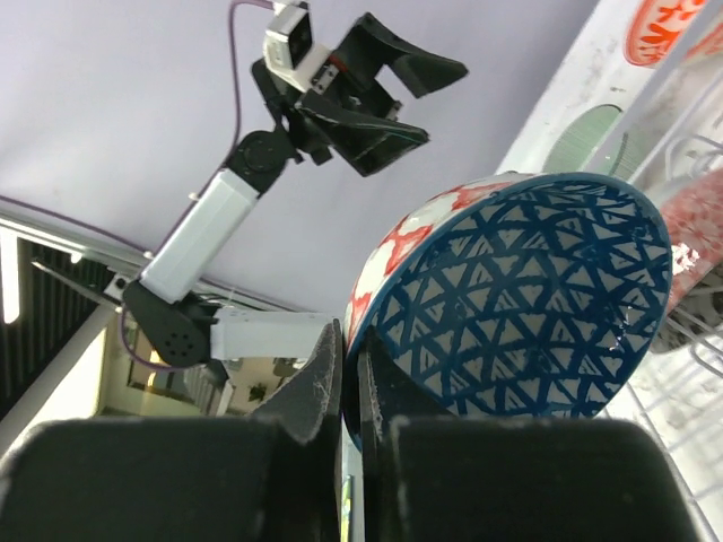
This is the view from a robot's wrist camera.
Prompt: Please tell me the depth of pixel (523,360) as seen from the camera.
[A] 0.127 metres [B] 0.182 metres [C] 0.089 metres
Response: B

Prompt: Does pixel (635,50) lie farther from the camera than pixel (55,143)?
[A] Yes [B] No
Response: B

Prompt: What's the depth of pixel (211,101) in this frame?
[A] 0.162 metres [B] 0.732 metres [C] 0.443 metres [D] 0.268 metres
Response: B

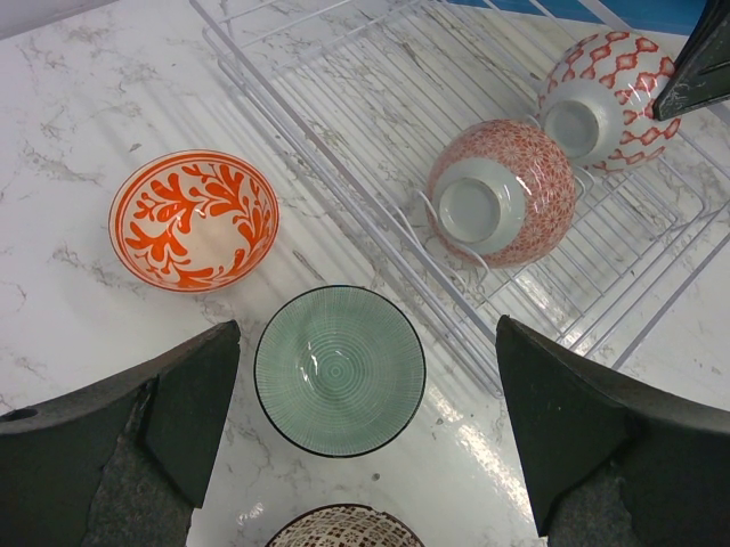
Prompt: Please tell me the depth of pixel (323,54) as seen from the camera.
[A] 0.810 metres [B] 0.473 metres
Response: B

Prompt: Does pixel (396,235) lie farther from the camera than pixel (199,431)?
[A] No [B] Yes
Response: B

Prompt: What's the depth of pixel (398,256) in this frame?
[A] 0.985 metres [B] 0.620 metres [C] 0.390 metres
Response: C

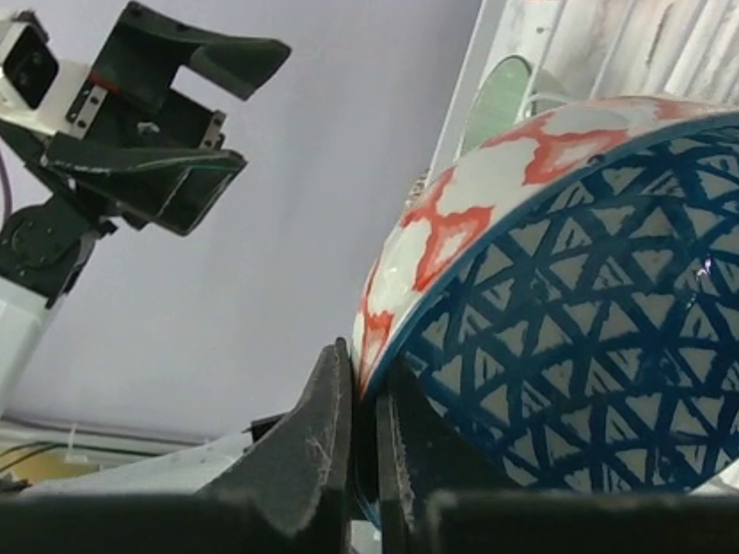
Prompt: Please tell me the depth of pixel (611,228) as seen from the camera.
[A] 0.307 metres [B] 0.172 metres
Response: B

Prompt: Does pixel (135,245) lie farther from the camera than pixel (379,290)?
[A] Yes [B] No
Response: A

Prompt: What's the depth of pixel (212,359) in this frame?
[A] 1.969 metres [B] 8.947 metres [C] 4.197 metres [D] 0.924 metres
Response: D

